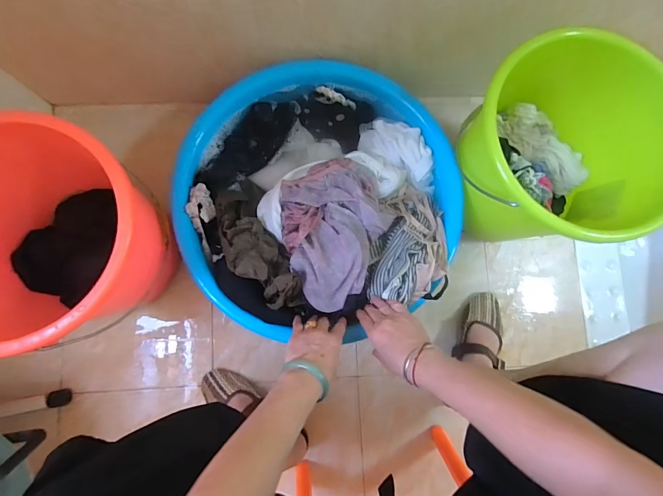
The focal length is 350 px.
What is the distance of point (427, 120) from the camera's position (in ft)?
2.090

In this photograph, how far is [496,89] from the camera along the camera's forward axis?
19.76 inches

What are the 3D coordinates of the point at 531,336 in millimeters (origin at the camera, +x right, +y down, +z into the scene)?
(438, 194, 775)

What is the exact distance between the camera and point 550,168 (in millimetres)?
689

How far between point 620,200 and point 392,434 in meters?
0.601

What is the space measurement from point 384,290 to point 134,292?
384 millimetres

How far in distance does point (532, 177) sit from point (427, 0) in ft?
1.165

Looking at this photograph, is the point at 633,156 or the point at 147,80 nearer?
the point at 633,156

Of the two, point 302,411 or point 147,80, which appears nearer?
point 302,411

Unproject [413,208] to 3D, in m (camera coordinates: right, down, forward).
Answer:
(0.147, -0.071, 0.633)

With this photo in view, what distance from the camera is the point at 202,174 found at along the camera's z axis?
61.8 centimetres

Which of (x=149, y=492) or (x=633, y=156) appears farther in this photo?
(x=633, y=156)

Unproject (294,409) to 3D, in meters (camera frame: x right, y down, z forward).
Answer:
(-0.040, 0.177, 0.386)

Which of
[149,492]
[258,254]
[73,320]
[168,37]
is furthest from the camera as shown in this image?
[168,37]

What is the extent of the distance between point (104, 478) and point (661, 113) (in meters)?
0.868

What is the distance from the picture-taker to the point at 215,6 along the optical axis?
54.8cm

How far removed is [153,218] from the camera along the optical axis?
0.598m

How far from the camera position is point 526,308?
0.778 metres

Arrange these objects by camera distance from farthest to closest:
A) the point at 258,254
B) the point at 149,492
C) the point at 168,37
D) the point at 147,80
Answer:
the point at 147,80 → the point at 168,37 → the point at 258,254 → the point at 149,492

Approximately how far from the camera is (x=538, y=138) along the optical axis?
0.693m

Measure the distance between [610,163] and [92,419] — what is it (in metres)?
1.105

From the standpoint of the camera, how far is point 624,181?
612 millimetres

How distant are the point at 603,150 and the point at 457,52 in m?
0.324
